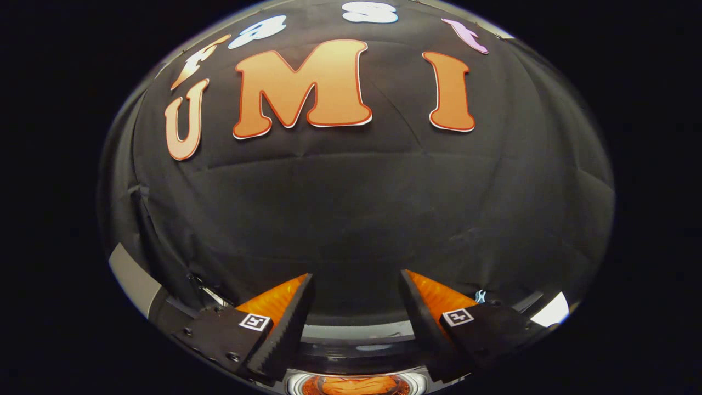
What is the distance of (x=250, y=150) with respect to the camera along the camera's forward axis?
15.23 inches

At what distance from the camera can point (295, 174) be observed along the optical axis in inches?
16.60

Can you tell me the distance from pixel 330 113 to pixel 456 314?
0.441 meters

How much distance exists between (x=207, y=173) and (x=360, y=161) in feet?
1.593

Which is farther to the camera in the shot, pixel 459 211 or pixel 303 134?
pixel 459 211

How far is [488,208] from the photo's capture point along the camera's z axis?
508 millimetres

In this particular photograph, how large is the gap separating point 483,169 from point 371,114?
396 mm

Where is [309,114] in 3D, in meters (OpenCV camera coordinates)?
(-0.111, -0.234, 0.360)

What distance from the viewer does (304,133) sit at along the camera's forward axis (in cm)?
38.0

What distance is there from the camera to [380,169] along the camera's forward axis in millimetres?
428

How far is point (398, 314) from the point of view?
722 millimetres

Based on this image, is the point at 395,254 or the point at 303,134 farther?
the point at 395,254

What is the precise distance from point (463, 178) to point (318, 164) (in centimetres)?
40.9

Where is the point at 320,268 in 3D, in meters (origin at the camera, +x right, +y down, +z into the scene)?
(-0.124, 0.268, 0.559)

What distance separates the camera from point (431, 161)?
42.4 cm

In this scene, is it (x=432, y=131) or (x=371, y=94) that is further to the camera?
(x=432, y=131)

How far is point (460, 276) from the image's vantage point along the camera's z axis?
2.168 ft
